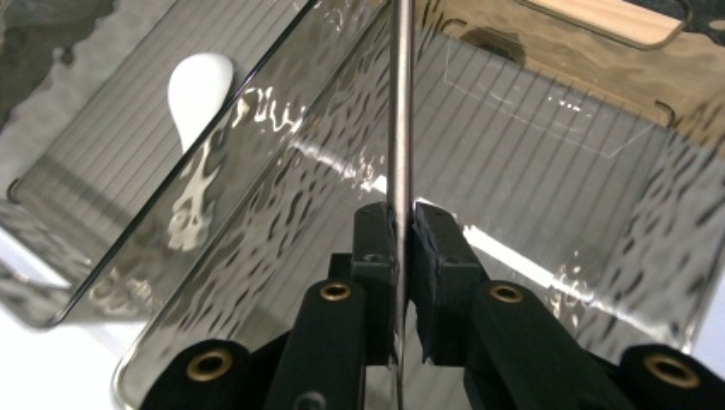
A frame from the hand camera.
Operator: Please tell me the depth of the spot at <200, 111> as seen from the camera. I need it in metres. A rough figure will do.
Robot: 0.23 metres.
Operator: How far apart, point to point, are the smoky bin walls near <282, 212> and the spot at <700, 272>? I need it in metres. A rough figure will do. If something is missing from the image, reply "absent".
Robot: 0.16 metres.
